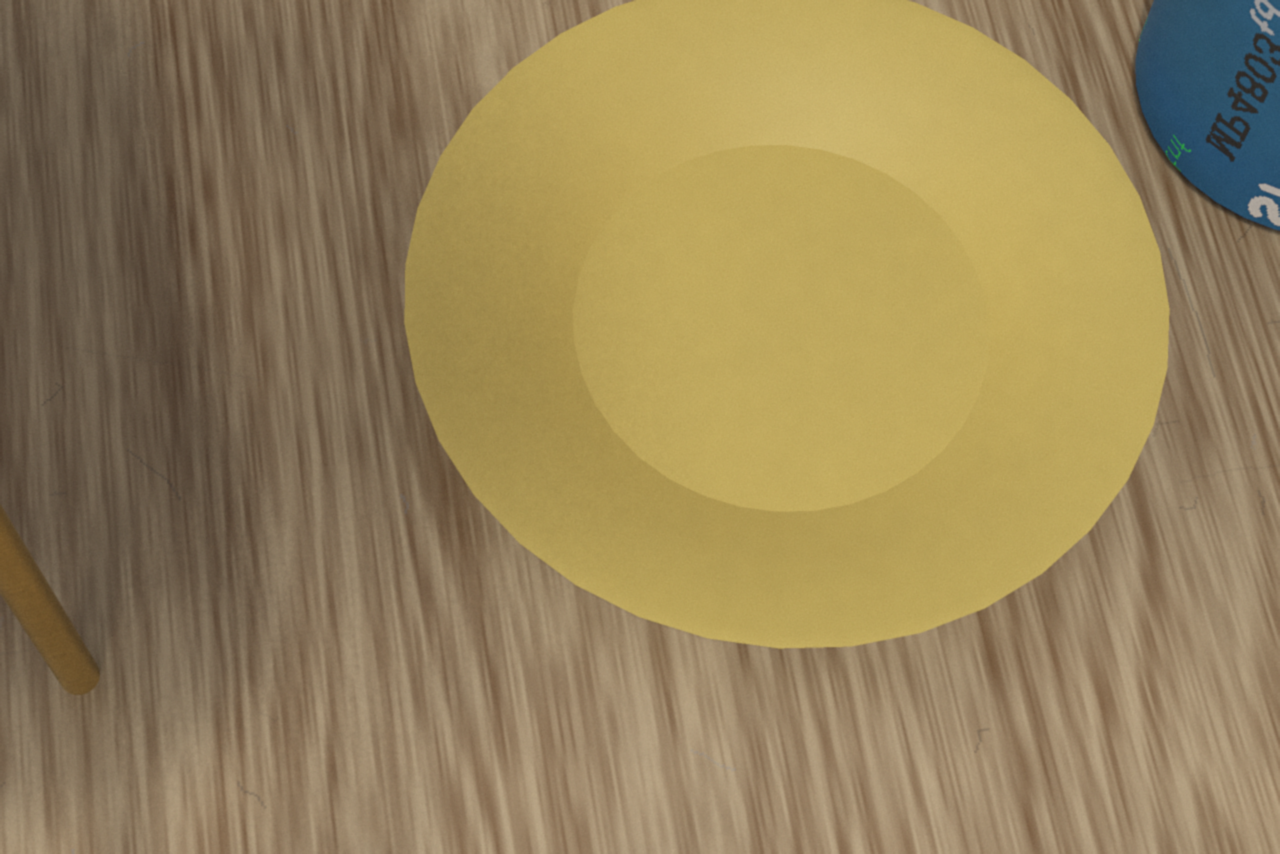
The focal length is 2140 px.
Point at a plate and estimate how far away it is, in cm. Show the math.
Position in the image: (786, 316)
Endpoints: (405, 324), (1168, 324)
Apparent size = 1168 - 405 = 763 px
True size ≈ 15.4 cm
Depth = focal length × true size / apparent size = 2140 × 15.4 / 763 = 43.2 cm
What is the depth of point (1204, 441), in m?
0.442
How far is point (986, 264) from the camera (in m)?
0.453
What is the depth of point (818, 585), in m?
0.411
